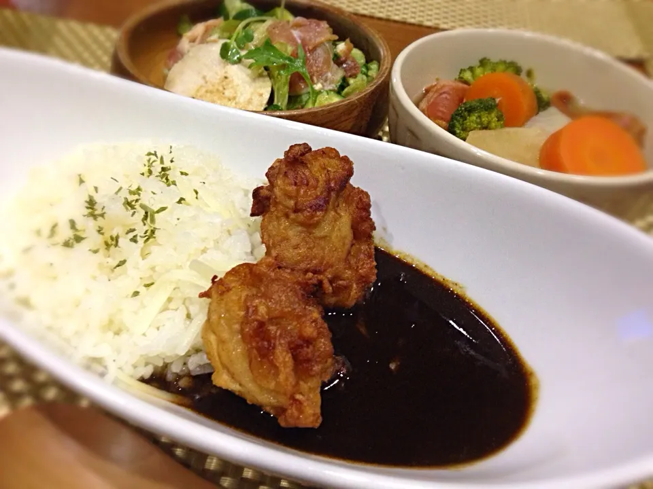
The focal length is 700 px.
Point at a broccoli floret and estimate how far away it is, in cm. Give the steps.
Pixel: (487, 69)
Endpoints: (458, 75), (518, 64)
Size in pixels = √((518 − 458)² + (75 − 64)²) = 61 px
Physical size ≈ 3.0 cm
Distance from the camera = focal length × physical size ÷ size in pixels = 700 × 3.0 ÷ 61 = 34.4 cm
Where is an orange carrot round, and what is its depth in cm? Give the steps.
Pixel: (592, 149)
Endpoints: (542, 147), (641, 152)
Size in pixels = √((641 − 542)² + (152 − 147)²) = 99 px
Physical size ≈ 4.3 cm
Distance from the camera = focal length × physical size ÷ size in pixels = 700 × 4.3 ÷ 99 = 30.4 cm
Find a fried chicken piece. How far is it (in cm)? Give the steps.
Pixel: (269, 340)
Endpoints: (237, 265), (305, 426)
Size in pixels = √((305 − 237)² + (426 − 265)²) = 175 px
Physical size ≈ 6.1 cm
Distance from the camera = focal length × physical size ÷ size in pixels = 700 × 6.1 ÷ 175 = 24.4 cm
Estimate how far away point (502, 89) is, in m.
0.33
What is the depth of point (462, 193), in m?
0.29
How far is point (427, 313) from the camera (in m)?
0.29
